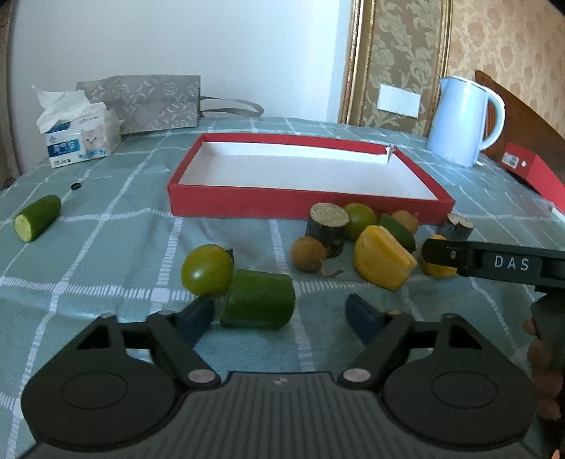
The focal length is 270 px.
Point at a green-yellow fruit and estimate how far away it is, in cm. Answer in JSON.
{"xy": [207, 271], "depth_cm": 14.9}
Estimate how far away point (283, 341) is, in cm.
14.7
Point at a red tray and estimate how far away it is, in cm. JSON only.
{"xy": [228, 176], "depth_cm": 32.6}
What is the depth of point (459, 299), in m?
0.183
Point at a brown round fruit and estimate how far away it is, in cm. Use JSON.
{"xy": [309, 254], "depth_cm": 19.1}
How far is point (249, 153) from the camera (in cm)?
39.3
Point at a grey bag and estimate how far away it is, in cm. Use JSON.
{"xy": [146, 102], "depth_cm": 45.2}
